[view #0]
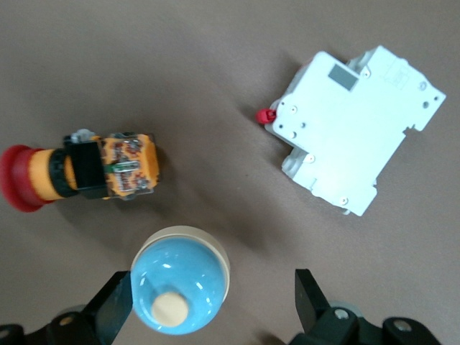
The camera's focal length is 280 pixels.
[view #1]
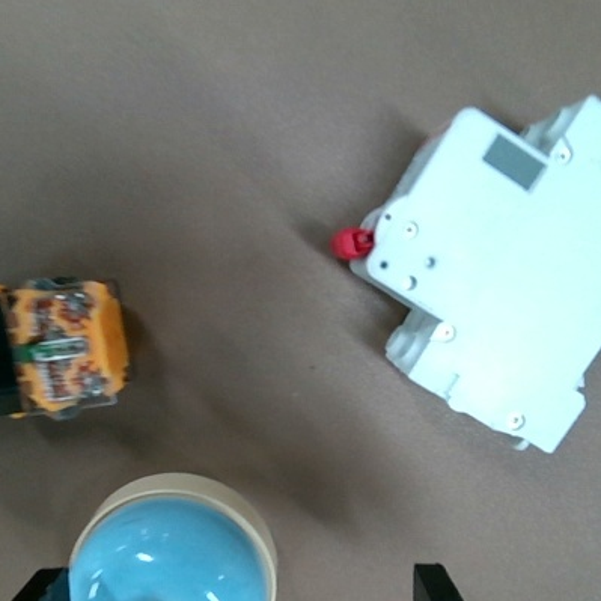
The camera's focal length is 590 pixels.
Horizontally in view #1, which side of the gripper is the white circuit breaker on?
right
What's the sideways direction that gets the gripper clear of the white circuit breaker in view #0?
left
